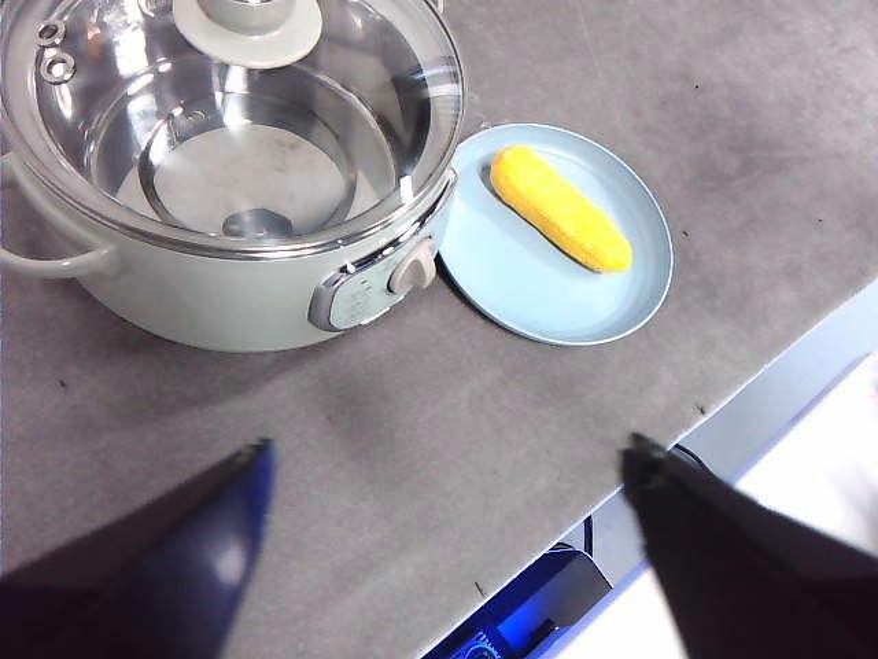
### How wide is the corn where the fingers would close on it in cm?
Around 4.6 cm across.

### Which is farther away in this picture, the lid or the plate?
The plate is the more distant one.

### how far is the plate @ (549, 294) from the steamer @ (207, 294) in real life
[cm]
roughly 25.4 cm

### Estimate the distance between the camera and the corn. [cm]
48.3 cm or so.

